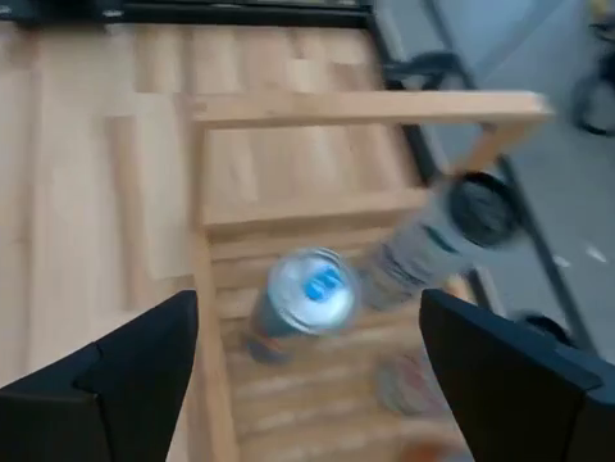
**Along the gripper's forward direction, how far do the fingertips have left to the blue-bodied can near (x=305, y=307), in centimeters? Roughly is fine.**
11 centimeters

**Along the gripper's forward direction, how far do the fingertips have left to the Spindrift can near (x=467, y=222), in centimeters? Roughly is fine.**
15 centimeters

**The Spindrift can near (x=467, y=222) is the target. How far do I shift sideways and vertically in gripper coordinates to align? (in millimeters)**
107 millimeters to the right, 27 millimeters down

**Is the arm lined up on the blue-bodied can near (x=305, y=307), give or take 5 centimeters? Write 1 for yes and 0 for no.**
0

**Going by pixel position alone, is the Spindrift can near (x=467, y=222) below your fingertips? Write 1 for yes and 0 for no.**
0

